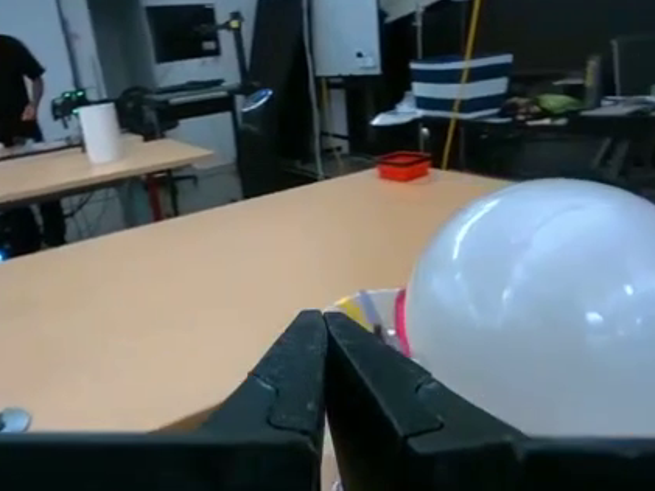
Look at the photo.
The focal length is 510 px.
1. Checking: how far is the surface at (304, 345) from my camera right now in millimetres?
84
2. From the camera, how far is the surface at (101, 16) in millimetres?
3707
3. Okay, the surface at (240, 334) versus the surface at (176, 280): which one's closer to the camera?
surface at (240, 334)
4. How far back from the lens is the surface at (647, 58) in millimetres?
2323
5. Estimate the camera's range to the surface at (78, 369). (Unit: millimetres)
589
6. i need the depth for the surface at (25, 24)
(Unit: millimetres)
3243
